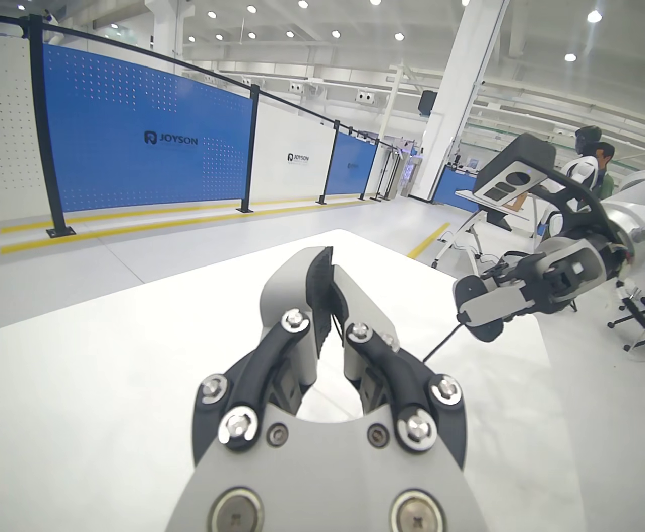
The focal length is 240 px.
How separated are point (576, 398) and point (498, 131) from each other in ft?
16.554

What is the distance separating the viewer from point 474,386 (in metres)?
0.324

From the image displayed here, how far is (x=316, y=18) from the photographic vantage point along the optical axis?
4.106 metres

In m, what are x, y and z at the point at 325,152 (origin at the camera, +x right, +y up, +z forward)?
(-0.026, 1.518, 3.213)

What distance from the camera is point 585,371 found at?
144.4 centimetres

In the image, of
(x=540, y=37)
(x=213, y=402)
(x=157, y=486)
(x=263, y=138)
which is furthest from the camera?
(x=540, y=37)

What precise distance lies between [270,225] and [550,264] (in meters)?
2.371

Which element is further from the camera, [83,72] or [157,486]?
[83,72]

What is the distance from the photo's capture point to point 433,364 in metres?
0.347

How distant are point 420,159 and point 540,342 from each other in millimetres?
4193

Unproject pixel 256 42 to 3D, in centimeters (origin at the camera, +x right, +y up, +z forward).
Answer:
(-138.5, 435.5, 446.3)

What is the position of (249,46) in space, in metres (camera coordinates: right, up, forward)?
(-1.577, 4.440, 4.627)

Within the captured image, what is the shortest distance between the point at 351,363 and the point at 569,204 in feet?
0.915

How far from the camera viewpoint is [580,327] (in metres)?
1.917

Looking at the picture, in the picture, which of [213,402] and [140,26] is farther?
[140,26]

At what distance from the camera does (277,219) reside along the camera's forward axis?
8.590 ft

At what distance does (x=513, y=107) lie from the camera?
14.019 ft

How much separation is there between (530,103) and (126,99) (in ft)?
19.418

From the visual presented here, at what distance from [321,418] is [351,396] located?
0.153ft

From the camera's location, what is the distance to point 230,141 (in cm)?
211.7

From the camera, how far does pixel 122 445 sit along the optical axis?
0.179 m

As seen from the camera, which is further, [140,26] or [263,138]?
[140,26]

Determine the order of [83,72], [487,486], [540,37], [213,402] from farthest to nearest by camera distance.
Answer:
[540,37] > [83,72] > [487,486] > [213,402]
